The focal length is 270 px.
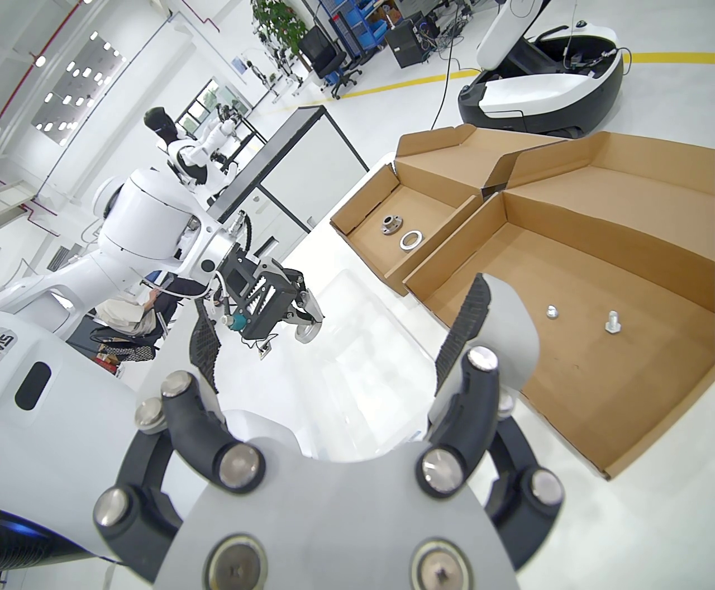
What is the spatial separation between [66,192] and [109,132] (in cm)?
148.2

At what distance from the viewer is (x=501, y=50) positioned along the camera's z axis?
1186 mm

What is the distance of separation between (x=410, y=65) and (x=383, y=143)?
1588 mm

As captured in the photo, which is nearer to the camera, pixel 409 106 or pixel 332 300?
pixel 332 300

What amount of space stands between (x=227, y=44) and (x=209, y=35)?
339 millimetres

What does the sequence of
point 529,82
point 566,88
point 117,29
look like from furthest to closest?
point 117,29 → point 529,82 → point 566,88

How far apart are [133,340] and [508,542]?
2840 millimetres

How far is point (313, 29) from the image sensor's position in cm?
352.6

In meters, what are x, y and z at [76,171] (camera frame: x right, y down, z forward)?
(-5.142, -2.236, 4.889)

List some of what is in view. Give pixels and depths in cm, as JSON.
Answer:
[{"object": "black office chair", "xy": [322, 52], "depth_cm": 363.8}, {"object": "green plant", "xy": [268, 11], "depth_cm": 371.5}]

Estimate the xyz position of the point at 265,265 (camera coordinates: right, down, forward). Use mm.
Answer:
(-101, -27, 343)

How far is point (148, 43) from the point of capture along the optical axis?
4.439m

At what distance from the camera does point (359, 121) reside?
3210mm

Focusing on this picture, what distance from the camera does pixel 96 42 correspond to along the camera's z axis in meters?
4.214

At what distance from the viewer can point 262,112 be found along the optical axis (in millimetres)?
4636

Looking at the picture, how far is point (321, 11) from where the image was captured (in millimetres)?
4036

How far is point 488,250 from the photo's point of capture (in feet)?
1.469

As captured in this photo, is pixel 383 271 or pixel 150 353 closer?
pixel 383 271
